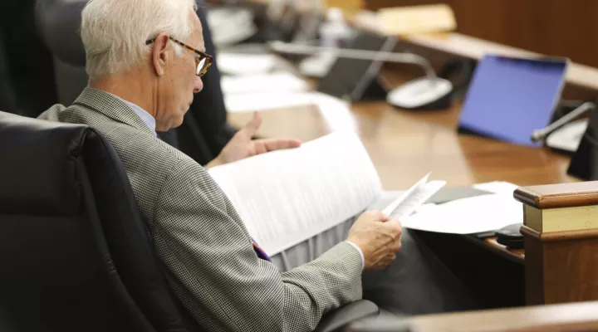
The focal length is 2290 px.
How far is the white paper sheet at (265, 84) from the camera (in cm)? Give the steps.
Edge pixels: (221, 85), (306, 82)
Actual span parallel to the image plane ≈ 22.1 cm
Apparent span = √((306 - 221)² + (85 - 82)²) = 85 px
Distance = focal length × actual span / apparent span = 2290 × 22.1 / 85 = 595.4 cm
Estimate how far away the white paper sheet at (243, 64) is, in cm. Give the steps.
Edge pixels: (217, 63), (275, 65)
Actual span parallel to the image plane ≈ 17.2 cm
Apparent span = √((275 - 217)² + (65 - 63)²) = 58 px
Distance = focal length × actual span / apparent span = 2290 × 17.2 / 58 = 679.1 cm
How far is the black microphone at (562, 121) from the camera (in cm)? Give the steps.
Edge pixels: (531, 140), (595, 104)
Actual span parallel to the image plane ≈ 13.9 cm
Apparent span = √((595 - 531)² + (140 - 104)²) = 73 px
Distance = focal length × actual span / apparent span = 2290 × 13.9 / 73 = 436.0 cm
